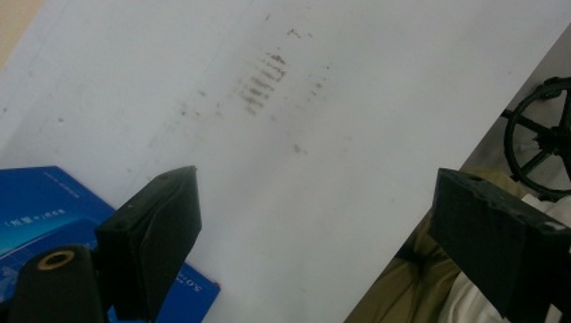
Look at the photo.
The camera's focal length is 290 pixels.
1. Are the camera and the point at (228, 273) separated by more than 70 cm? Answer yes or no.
No.
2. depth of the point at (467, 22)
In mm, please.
320 mm.
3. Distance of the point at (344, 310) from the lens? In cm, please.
34 cm.
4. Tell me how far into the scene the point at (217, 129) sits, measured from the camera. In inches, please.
13 in.
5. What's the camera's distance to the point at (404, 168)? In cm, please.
33 cm.
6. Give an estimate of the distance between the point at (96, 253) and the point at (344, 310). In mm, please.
335 mm.
